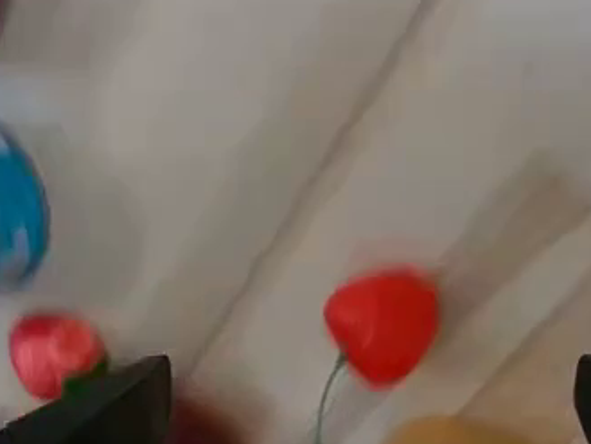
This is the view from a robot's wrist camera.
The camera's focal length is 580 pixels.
**Question:** Which way should I jog the tool to line it up with the red toy strawberry seen at 54,340, left or right?
**Answer:** left

**Question:** Compute the distance along the gripper's forward axis from the finger tips to the red toy strawberry seen at 54,340. Measure in centimetres.
**Answer:** 13.6

